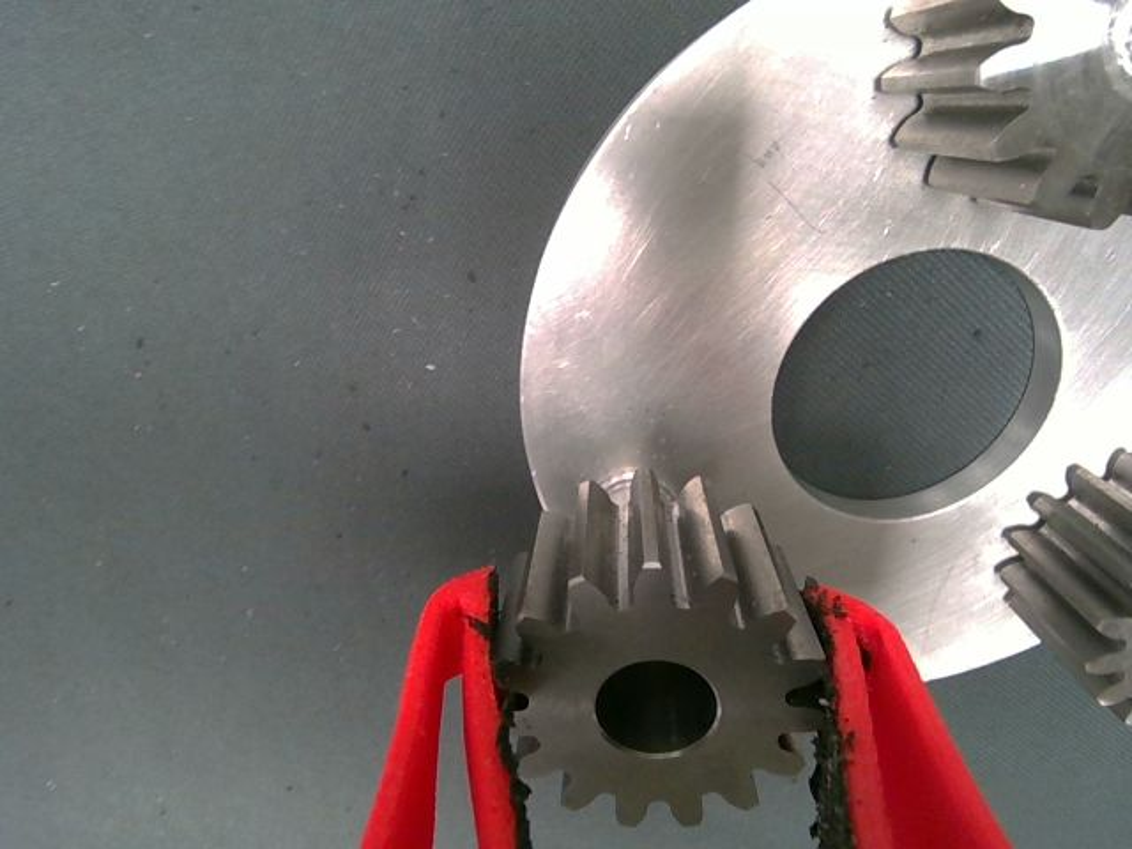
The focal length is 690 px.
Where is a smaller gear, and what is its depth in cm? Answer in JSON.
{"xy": [1067, 579], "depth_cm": 12.2}
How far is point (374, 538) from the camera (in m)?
0.140
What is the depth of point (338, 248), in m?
0.116
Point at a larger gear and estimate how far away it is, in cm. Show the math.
Location: (665, 635)
Edge pixels: (513, 661), (814, 635)
Apparent size = sqrt((814 - 513)**2 + (661 - 635)**2) = 302 px
Physical size ~ 3.6 cm
Distance from the camera = focal length * physical size / apparent size = 690 * 3.6 / 302 = 8.2 cm
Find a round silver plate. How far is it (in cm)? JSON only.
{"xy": [749, 184], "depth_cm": 10.8}
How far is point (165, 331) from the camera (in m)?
0.121
